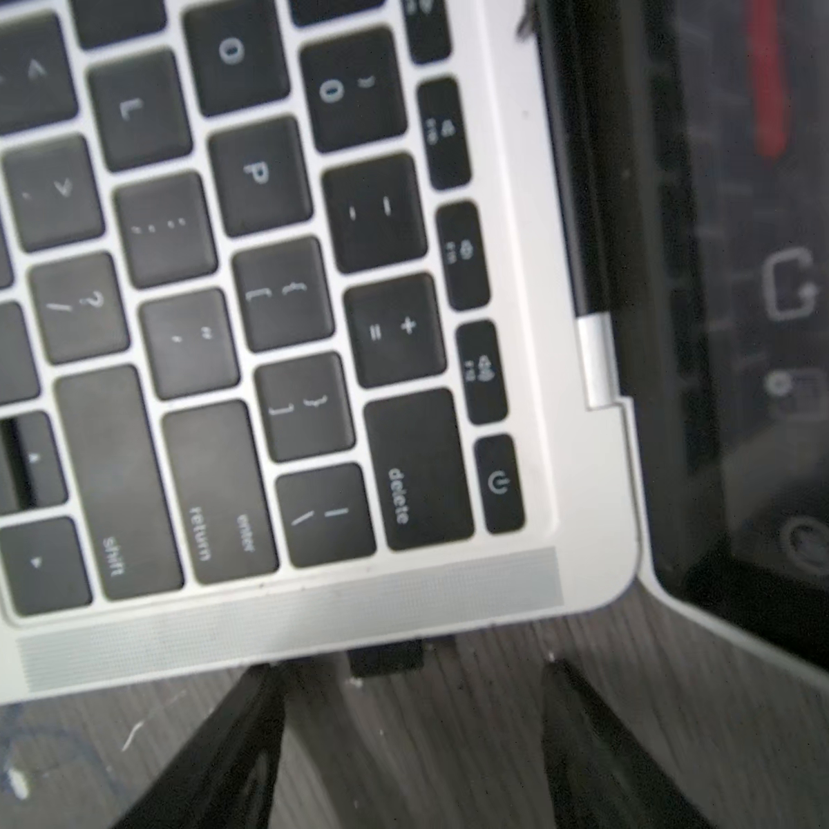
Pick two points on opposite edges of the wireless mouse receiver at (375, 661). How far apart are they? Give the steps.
True span ≈ 1.5 cm
Edges: (349, 665), (424, 654)
Apparent span = √((424 − 349)² + (665 − 654)²) = 76 px
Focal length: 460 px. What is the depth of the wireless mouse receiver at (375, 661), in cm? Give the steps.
Distance = focal length × true span ÷ apparent span = 460 × 1.5 ÷ 76 = 9.1 cm
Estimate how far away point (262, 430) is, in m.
0.086
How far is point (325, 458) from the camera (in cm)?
8.7
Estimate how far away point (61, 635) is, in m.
0.091
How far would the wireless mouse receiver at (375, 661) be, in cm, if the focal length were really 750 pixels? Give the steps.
Distance = focal length × true span ÷ apparent span = 750 × 1.5 ÷ 76 = 14.8 cm
